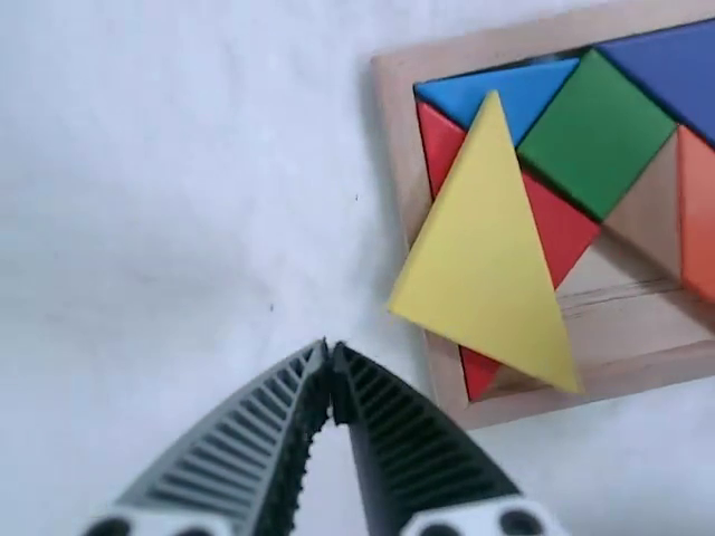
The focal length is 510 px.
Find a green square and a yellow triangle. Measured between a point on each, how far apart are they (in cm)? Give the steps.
Green square: at (598, 127), depth: about 13.6 cm
Yellow triangle: at (492, 257), depth: about 14.2 cm
Gap in the image plane: about 4.4 cm
Depth gap = 14.2 - 13.6 = 0.6 cm
Distance = sqrt(gap in the image plane^2 + depth gap^2) = sqrt(4.4^2 + 0.6^2) = 4.4 cm
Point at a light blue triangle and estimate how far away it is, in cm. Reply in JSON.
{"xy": [503, 88], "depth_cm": 13.4}
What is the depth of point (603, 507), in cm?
17.8
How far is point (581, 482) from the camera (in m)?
0.174
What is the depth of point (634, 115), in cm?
13.5
